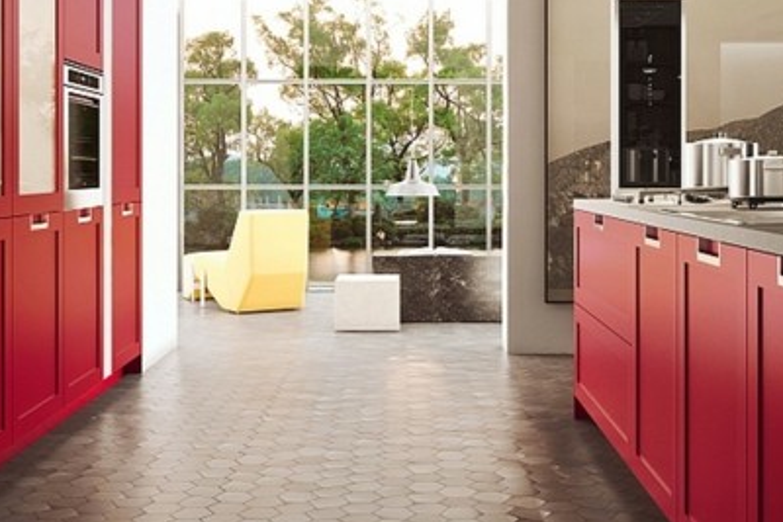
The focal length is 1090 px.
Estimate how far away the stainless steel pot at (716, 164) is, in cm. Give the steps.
Opposite edges: (681, 149), (757, 149)
Physical size ≈ 30.9 cm
Size in the image = 757 - 681 = 76 px
Distance from the camera = focal length × physical size / size in the image = 1090 × 30.9 / 76 = 443.2 cm
